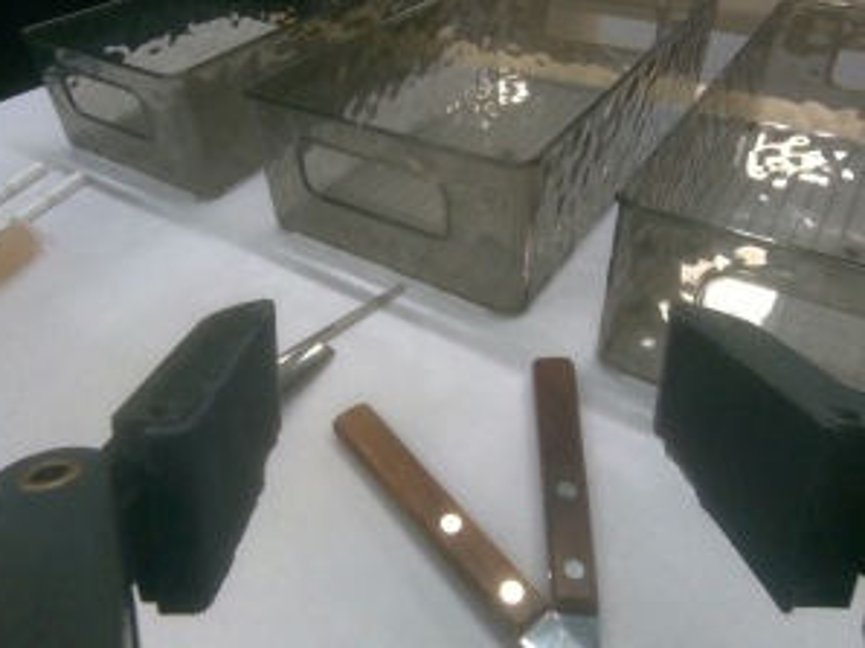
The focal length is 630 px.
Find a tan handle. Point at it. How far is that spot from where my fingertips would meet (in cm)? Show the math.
Where the fingertips would meet: at (461, 336), depth ≈ 11.2 cm
Tan handle: at (477, 562), depth ≈ 18.6 cm
Ahead = object depth − fingertip depth = 18.6 − 11.2 = 7.4 cm
Right of the fingertips ≈ 1.1 cm
Down from the fingertips ≈ 7.1 cm
Total distance = √(ahead² + right² + down²) = √(7.4² + 1.1² + 7.1²) = 10.3 cm
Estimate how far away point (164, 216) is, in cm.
36.3
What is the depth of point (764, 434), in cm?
7.3
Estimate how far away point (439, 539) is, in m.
0.19
